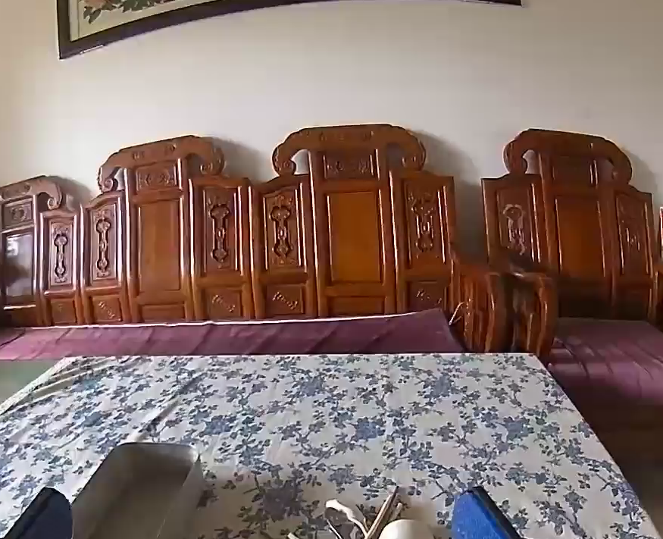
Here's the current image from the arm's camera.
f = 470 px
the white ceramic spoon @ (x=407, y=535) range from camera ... 16 inches
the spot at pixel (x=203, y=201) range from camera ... 65 inches
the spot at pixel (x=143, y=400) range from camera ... 30 inches
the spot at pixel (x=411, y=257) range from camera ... 62 inches
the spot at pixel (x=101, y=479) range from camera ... 19 inches
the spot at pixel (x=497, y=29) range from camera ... 59 inches
